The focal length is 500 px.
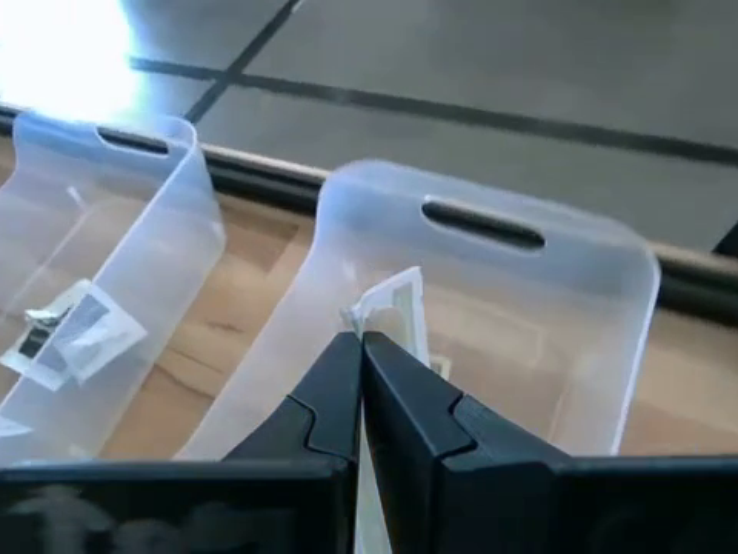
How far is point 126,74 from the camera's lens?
2.007 metres

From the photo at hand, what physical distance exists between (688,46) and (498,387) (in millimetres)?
1971

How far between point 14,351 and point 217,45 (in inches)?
82.46

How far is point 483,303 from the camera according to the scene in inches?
10.82

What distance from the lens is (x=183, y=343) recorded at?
28.1 centimetres

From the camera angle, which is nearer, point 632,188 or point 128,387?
point 128,387

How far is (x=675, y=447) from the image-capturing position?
0.231 meters

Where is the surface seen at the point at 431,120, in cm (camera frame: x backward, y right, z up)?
(-167.1, 20.1, 51.5)

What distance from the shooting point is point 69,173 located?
32.6 cm

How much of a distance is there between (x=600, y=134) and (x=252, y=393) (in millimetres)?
1610

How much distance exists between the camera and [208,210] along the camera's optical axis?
0.283 m

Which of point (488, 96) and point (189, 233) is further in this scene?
point (488, 96)

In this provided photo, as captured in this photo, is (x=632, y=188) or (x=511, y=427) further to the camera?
(x=632, y=188)

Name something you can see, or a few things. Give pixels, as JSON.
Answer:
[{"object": "thin white packet", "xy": [395, 308]}]

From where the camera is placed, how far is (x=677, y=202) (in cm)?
140.5

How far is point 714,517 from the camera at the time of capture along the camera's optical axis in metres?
0.038

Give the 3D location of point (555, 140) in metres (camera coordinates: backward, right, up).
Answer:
(-1.571, 0.563, 0.414)

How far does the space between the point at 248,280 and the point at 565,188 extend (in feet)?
4.436
